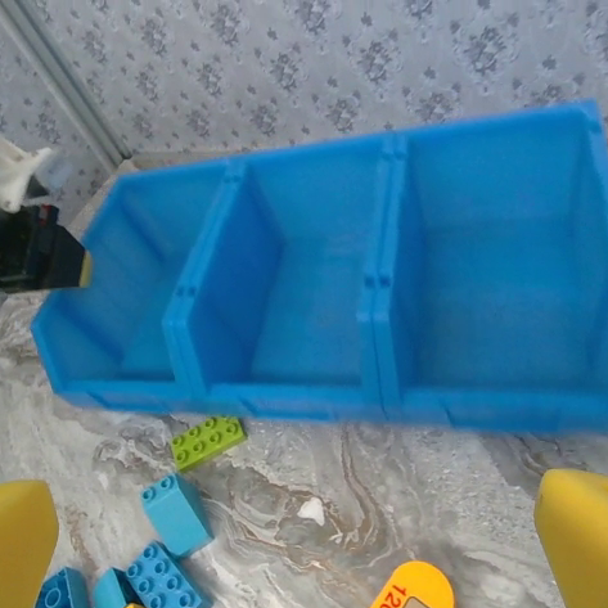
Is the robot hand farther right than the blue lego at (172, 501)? yes
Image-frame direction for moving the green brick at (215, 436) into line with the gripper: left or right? right
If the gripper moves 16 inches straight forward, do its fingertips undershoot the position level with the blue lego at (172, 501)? no
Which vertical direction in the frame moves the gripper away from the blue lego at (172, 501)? up
